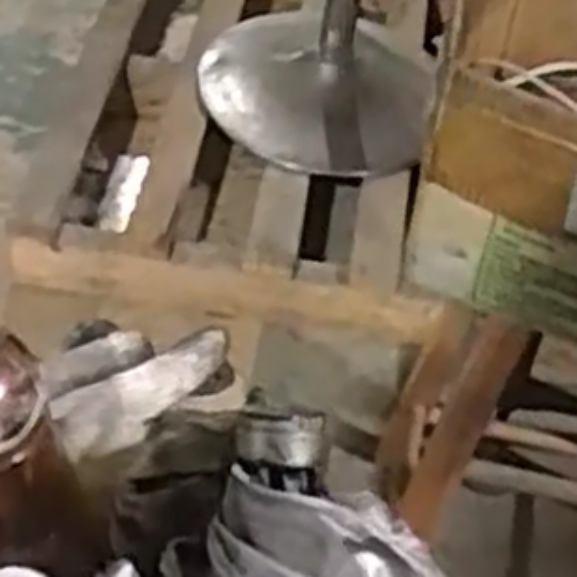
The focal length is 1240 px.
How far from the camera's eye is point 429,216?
2.746 ft

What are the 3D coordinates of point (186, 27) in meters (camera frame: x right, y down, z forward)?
(-0.180, -0.461, 2.152)

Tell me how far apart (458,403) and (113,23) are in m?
1.040

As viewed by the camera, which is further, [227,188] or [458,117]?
[227,188]

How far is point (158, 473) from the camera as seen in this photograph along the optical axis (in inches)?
23.37

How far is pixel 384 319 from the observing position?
163.7cm

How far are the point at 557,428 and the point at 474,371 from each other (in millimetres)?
490

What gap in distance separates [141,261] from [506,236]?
0.820 metres

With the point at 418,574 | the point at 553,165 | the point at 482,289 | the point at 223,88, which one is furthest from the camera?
the point at 223,88

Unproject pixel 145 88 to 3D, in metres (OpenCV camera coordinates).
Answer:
(-0.225, -0.313, 1.921)

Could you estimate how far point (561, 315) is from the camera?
2.796 feet

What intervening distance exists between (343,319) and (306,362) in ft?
0.249

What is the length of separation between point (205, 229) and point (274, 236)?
0.490 ft

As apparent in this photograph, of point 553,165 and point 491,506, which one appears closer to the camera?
point 553,165

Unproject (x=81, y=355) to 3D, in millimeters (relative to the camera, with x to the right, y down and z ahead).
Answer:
(-102, 32, 610)

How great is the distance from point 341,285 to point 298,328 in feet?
0.269

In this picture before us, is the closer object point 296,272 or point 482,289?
point 482,289

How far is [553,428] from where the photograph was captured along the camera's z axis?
4.772 feet

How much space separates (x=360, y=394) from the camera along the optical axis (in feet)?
5.417

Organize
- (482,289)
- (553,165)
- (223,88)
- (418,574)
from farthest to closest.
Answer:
1. (223,88)
2. (482,289)
3. (553,165)
4. (418,574)

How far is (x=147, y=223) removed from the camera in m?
1.606

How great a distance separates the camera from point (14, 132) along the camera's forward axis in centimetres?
187.1

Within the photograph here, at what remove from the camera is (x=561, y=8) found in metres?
0.925
